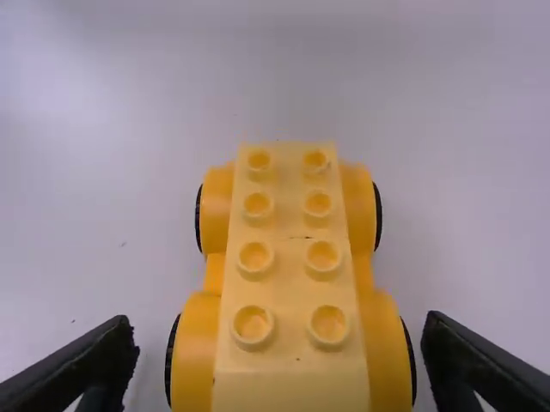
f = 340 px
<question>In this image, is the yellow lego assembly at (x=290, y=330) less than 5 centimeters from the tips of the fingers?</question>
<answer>yes</answer>
